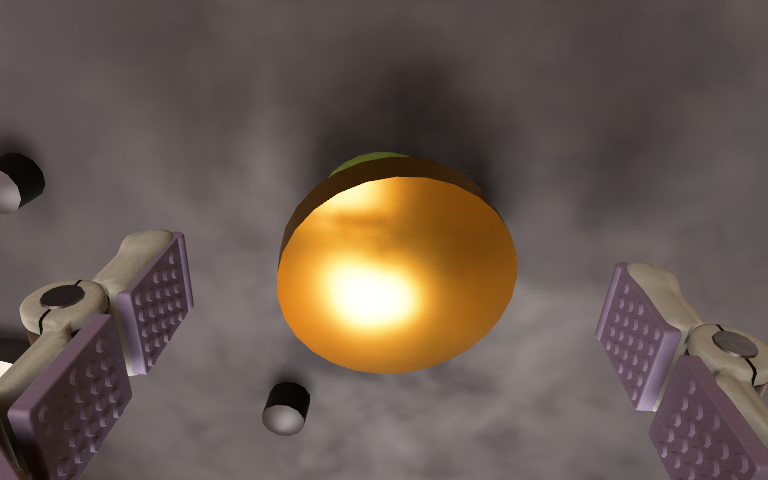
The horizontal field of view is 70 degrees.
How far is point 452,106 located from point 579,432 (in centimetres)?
13.7

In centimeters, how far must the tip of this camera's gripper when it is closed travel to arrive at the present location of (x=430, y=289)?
1.0

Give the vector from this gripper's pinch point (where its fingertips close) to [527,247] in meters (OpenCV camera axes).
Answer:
(0.043, -0.009, 0.034)

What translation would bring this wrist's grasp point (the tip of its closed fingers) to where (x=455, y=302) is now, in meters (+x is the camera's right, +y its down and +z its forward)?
(0.015, 0.005, -0.001)

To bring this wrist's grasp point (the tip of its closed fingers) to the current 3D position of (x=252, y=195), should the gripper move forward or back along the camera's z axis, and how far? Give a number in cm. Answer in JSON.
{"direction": "forward", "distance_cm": 3.2}

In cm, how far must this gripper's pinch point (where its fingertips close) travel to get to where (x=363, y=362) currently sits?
2.8

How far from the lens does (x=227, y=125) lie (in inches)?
6.34

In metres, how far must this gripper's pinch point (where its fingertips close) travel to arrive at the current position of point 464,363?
0.072

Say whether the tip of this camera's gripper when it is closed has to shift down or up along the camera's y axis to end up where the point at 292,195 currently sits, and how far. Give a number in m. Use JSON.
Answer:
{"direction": "up", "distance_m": 0.025}

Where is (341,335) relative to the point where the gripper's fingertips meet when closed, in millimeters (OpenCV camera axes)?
(-14, 14, 2)

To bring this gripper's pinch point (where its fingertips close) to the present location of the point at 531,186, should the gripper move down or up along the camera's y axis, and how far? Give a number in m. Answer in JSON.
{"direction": "up", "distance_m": 0.027}

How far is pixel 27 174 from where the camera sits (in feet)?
0.548

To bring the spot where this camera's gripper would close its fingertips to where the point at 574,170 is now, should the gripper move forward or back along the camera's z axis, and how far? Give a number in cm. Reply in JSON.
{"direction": "forward", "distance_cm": 2.1}

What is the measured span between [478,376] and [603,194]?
0.080 meters

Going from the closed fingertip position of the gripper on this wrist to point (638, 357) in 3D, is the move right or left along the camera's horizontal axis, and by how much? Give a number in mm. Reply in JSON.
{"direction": "right", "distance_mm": 53}

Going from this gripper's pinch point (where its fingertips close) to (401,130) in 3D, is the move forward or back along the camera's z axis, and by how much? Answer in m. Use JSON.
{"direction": "forward", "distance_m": 0.019}

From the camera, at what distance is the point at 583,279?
0.177 metres

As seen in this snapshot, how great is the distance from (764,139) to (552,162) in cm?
5.8

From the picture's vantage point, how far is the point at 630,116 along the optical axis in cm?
15.2

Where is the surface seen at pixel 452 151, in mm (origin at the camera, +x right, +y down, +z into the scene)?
(20, -26, 160)
